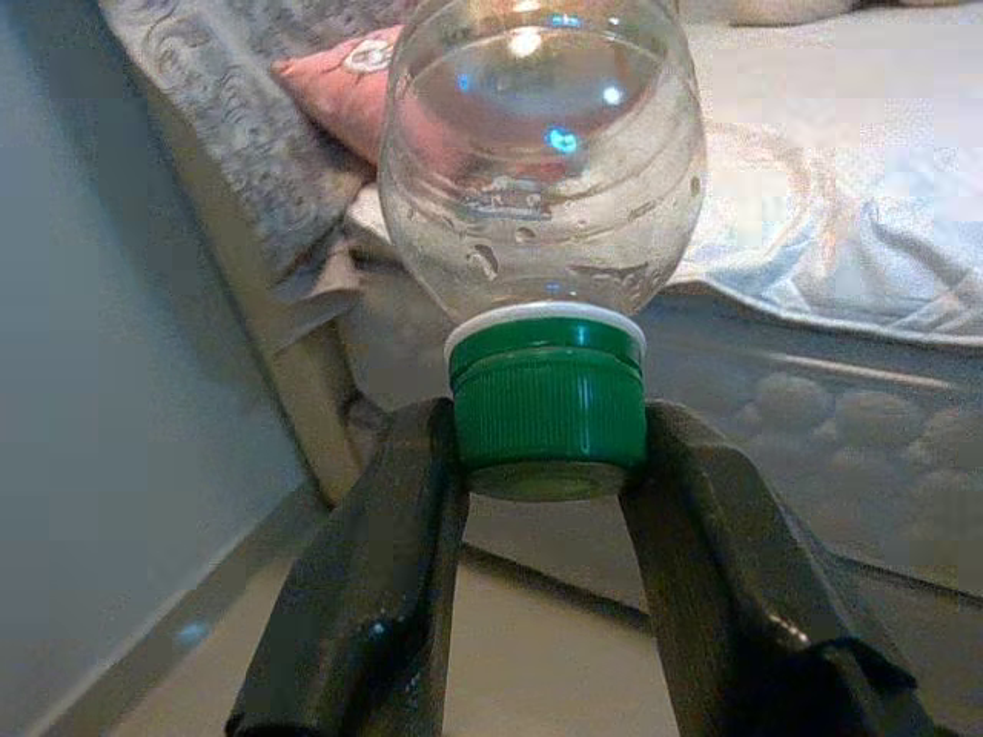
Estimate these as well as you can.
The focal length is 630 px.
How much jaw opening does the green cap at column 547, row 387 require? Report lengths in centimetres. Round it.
Just about 3 centimetres.
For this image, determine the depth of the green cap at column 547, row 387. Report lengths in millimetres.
82 millimetres, roughly.
